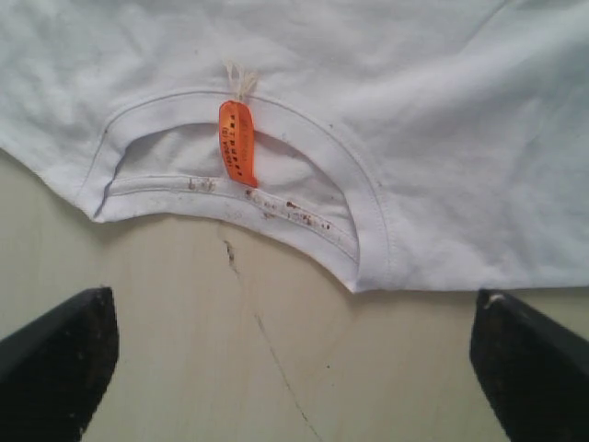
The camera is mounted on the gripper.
In the gripper's own coordinates, how far up or down is the orange neck tag located at 236,122 from its approach axis, in mm? Roughly is fine. Reply in plain English.
Answer:
25 mm up.
What distance is the thin dark crack located at 259,319 from the camera at, in mm? Roughly is fine. Reply in plain English.
Answer:
Estimated at 285 mm.
How far must I translate sideways so my jaws align with the orange neck tag located at 236,122, in mm? Roughly is fine. Reply in plain English.
Answer:
Estimate: 33 mm to the left.
what's the forward distance to the orange neck tag located at 236,122 from the fingertips along the tool axis
I need it in mm. Roughly is fine. Reply in plain English.
Answer:
It's 147 mm.
Please report the left/right offset of the thin dark crack located at 259,319 from the gripper. I need it in mm. Roughly is fine. Reply in plain English.
Answer:
23 mm to the left, roughly.
